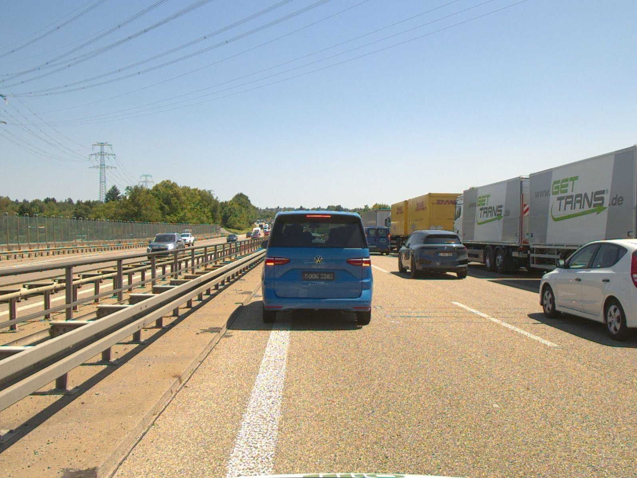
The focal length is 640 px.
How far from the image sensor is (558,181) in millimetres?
20512

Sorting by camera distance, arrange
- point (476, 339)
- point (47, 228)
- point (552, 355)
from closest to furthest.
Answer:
point (552, 355) → point (476, 339) → point (47, 228)

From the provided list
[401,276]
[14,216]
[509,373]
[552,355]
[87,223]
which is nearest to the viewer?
[509,373]

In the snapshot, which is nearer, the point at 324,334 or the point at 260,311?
the point at 324,334

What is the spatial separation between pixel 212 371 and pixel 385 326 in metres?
4.29

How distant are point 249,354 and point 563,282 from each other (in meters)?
6.38

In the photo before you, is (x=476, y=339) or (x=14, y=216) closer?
(x=476, y=339)

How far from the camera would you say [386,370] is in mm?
7308

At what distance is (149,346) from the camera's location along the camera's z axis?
820cm

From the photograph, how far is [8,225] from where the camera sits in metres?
52.2

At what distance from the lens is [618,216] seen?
16.5 m

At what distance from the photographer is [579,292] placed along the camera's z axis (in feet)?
36.0

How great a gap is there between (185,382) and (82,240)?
223 feet

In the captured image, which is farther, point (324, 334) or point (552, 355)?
point (324, 334)

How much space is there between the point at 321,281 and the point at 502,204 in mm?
17701

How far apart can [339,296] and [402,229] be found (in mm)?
42158

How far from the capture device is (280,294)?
10.4 m

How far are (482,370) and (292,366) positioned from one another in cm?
220

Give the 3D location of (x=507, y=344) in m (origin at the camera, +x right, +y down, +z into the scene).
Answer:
(2.68, 1.43, 9.13)

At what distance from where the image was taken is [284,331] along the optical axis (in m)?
10.2

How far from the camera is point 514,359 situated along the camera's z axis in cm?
811

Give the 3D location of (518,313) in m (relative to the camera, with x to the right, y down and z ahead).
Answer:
(4.05, 1.43, 12.99)

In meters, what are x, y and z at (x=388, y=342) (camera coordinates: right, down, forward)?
(1.00, 1.40, 9.18)
